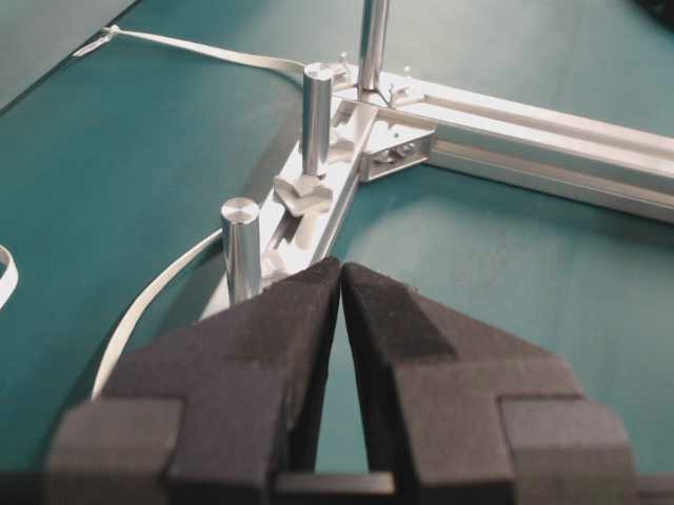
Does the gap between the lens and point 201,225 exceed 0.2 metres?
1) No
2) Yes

2

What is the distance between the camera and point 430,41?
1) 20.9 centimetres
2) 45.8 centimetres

2

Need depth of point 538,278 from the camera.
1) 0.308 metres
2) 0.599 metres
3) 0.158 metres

1

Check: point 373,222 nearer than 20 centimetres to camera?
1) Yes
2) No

2

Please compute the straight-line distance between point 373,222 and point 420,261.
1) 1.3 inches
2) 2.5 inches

1

